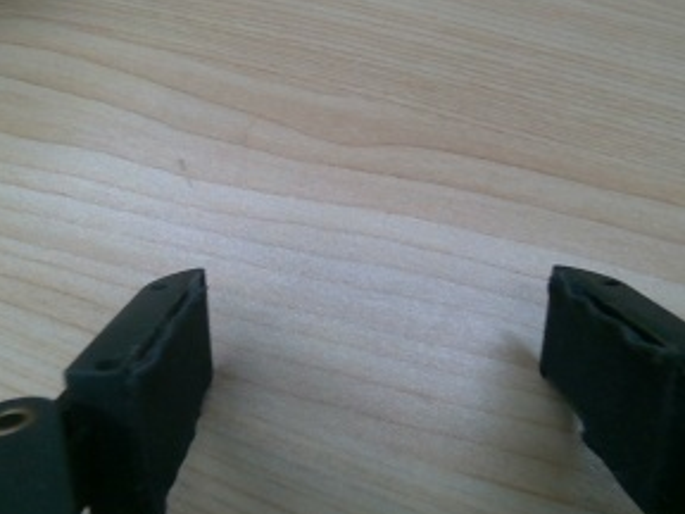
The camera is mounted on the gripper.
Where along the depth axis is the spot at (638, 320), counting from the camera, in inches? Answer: Estimated at 2.8 in.
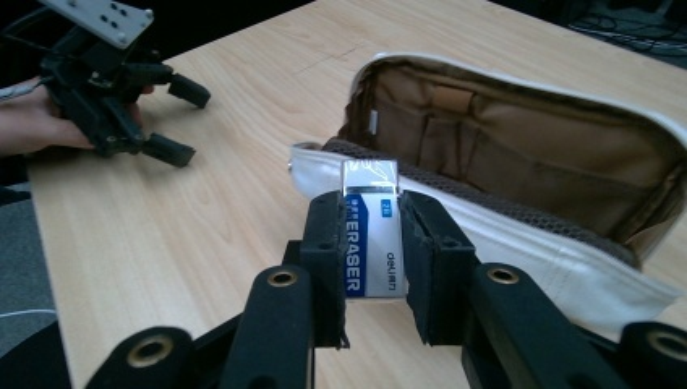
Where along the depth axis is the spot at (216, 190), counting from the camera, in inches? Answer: Estimated at 12.3 in.
